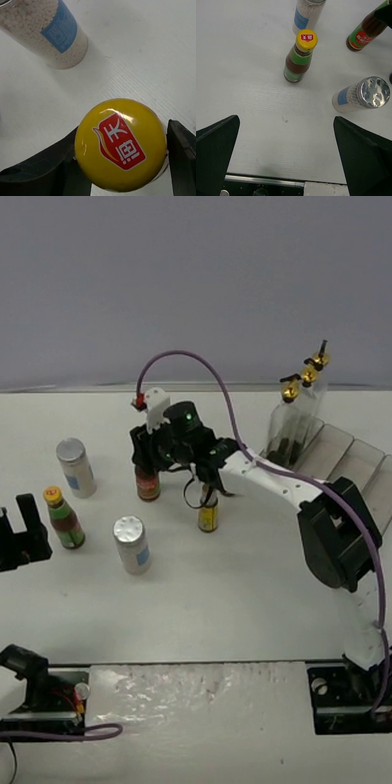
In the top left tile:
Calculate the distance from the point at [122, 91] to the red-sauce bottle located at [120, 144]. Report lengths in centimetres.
~19.7 centimetres
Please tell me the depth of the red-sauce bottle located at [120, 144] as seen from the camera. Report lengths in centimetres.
Depth: 9.0 centimetres.
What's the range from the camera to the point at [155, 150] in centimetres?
Maybe 9.0 centimetres.
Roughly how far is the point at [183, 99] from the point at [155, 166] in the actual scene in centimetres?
Just about 19.2 centimetres.
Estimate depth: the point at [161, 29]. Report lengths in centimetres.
About 28.7 centimetres from the camera.
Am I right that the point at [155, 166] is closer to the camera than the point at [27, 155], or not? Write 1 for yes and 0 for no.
1
